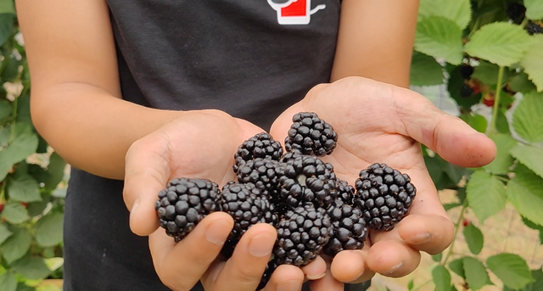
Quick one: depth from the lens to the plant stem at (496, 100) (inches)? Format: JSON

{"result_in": 22.0}

